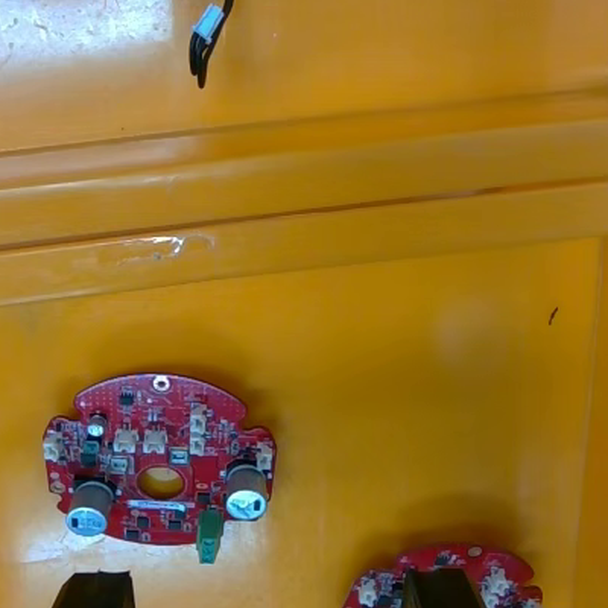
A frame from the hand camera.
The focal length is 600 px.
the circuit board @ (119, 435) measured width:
8.9 cm.
